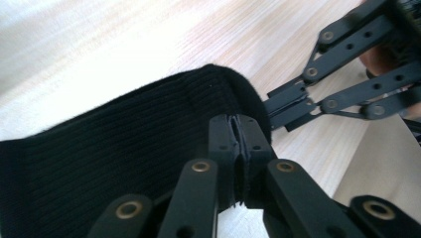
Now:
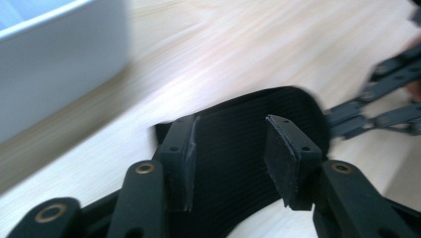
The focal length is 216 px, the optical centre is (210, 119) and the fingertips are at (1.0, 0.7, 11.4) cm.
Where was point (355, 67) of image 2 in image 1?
[307, 35]
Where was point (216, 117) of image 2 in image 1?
[105, 116]
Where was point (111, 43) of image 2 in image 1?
out of view
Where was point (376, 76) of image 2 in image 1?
[323, 46]
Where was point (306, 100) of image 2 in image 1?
[237, 83]
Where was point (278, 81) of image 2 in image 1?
[207, 60]
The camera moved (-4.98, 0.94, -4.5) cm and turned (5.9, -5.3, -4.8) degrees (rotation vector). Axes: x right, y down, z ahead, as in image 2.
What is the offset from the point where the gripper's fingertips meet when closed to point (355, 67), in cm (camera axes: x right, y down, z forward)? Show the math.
Same point in image 1: (307, 35)
Lens distortion: small
Without the rotation = (307, 35) rotated by (-5.9, 5.3, 4.8) degrees = (334, 66)
Shift in x = 334 - 355 = -21 px
Pixels from centre = 334 - 210 = 124 px
Depth = (focal length * move right - pixels from centre * move ahead) / shift = (216 * (-4.98) - 124 * (-4.5)) / (-21) = (-1075.68 - (-558)) / (-21) = -517.68 / (-21) = 24.7 cm
Right of the camera: about 16.8 cm
Down from the camera: about -6.0 cm
Offset = (right, down, depth) - fingertips = (16.8, -6.0, 24.7) - (1.0, 0.7, 11.4) = (15.8, -6.7, 13.3) cm
Between the fingers? no
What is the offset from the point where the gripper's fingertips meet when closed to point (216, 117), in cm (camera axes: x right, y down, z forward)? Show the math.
Same point in image 1: (105, 116)
Lens distortion: small
Without the rotation = (105, 116) rotated by (-5.9, 5.3, 4.8) degrees = (128, 130)
Shift in x = 128 - 216 = -88 px
Pixels from centre = 128 - 210 = -82 px
Depth = (focal length * move right - pixels from centre * move ahead) / shift = (216 * (-4.98) - (-82) * (-4.5)) / (-88) = (-1075.68 - 369) / (-88) = -1444.68 / (-88) = 16.4 cm
Right of the camera = (x - centre x) * depth / focal length = (216 - 210) * 16.4 / 216 = 0.5 cm
Down from the camera = (y - centre y) * depth / focal length = (117 - 119) * 16.4 / 216 = -0.2 cm
Offset = (right, down, depth) - fingertips = (0.5, -0.2, 16.4) - (1.0, 0.7, 11.4) = (-0.5, -0.9, 5.0) cm
Between the fingers? no
